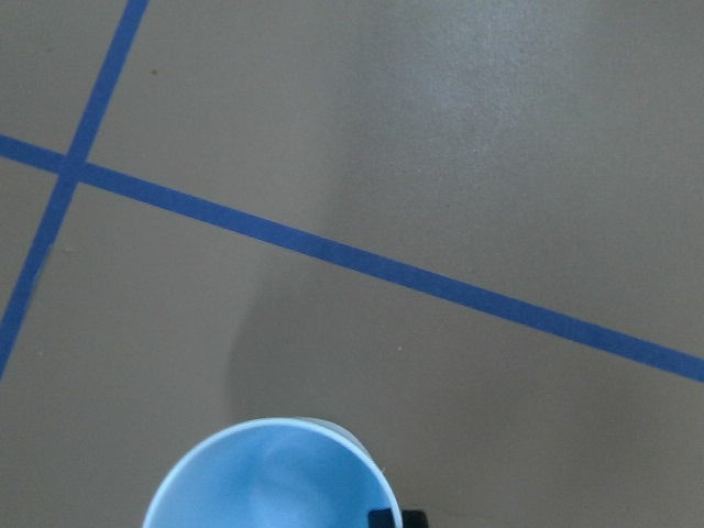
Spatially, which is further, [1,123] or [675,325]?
[1,123]

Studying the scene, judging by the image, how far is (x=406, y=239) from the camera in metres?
0.242

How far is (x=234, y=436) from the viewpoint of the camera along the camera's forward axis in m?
0.196

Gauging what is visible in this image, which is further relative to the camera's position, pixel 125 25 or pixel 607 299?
pixel 125 25

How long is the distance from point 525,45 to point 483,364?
6.17 inches

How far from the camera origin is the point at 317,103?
0.252 m

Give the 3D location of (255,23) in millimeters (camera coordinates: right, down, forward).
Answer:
(-49, -121, 258)

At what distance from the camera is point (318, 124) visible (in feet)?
0.822

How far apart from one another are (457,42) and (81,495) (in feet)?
0.925

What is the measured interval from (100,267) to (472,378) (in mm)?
186

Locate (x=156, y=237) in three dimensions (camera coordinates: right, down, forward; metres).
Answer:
(-0.096, -0.012, 0.248)

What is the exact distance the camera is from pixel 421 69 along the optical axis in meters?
0.251

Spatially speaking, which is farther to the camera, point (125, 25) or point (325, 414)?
point (125, 25)

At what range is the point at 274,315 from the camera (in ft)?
0.792

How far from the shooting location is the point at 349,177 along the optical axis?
0.247m

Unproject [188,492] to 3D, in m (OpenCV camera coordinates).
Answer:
(-0.058, 0.082, 0.179)

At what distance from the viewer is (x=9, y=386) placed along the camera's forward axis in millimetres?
243

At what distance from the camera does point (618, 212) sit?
0.239 metres

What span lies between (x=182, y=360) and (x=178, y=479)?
0.077 meters

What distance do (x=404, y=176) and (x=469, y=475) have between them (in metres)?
0.142

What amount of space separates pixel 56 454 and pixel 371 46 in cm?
24.9
